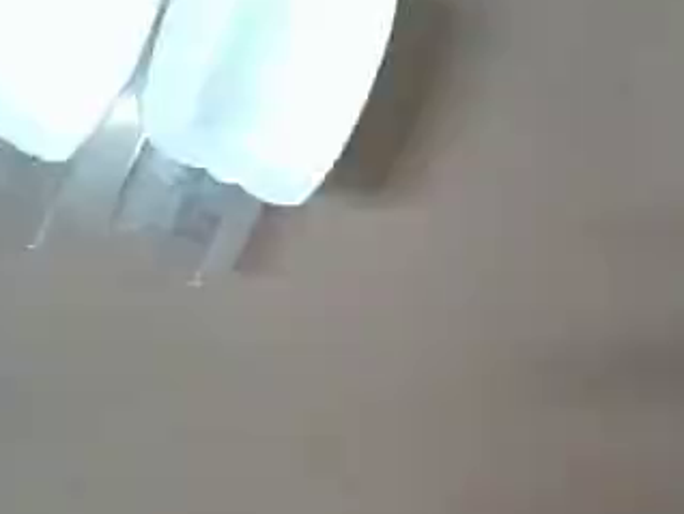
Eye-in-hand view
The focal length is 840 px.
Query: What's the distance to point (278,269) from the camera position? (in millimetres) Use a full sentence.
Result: Relative to the camera, point (278,269) sits at a depth of 611 millimetres.
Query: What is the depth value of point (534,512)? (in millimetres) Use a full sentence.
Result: The distance from the camera to point (534,512) is 596 millimetres.
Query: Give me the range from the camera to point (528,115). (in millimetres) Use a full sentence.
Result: From the viewpoint of this photo, point (528,115) is 570 millimetres away.
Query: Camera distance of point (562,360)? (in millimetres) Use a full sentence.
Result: From where the picture was taken, point (562,360) is about 582 millimetres away.
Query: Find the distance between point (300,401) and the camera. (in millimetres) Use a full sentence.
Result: In this image, the depth of point (300,401) is roughly 619 millimetres.
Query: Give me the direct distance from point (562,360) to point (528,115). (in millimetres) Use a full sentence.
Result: Point (562,360) and point (528,115) are 173 millimetres apart.
